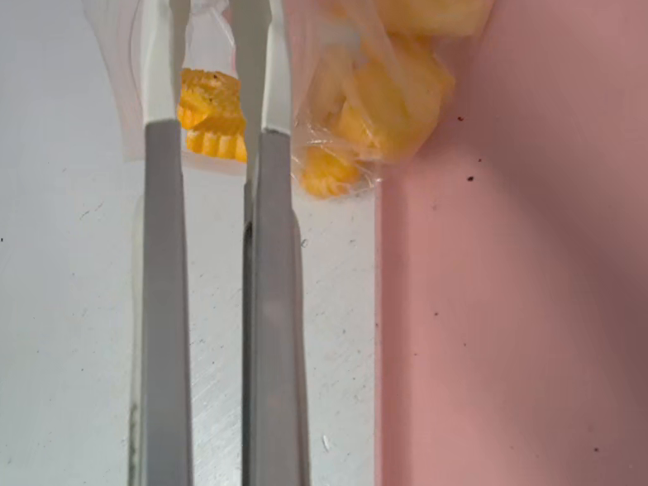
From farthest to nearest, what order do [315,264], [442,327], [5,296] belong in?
1. [5,296]
2. [315,264]
3. [442,327]

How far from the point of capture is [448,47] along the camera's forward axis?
24.0 centimetres

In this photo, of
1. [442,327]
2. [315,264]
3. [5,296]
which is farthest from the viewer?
[5,296]

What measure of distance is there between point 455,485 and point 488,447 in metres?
0.015

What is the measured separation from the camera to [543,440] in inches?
7.41

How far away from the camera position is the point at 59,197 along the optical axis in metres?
0.295

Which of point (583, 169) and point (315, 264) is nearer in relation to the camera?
point (583, 169)

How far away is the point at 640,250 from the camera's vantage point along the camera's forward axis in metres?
0.198

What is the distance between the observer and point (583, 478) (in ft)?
0.598

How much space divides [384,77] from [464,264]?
67mm

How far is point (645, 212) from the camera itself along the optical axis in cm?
20.0

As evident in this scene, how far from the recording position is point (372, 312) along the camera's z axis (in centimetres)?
21.9

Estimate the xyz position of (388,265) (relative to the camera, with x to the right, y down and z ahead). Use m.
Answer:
(0.021, 0.008, 0.217)

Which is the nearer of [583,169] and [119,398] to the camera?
[583,169]

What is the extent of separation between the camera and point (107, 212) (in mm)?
280

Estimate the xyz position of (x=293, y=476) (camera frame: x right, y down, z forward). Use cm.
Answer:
(-0.5, 3.3, 8.6)

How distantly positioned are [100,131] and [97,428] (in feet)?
0.510

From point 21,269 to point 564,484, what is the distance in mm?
264

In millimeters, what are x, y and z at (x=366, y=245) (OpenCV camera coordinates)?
(14, 1, 227)

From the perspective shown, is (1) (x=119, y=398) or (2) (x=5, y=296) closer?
(1) (x=119, y=398)

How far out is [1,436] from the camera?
0.840ft

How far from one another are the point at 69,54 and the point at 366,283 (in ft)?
0.804

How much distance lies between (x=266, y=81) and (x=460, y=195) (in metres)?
0.120
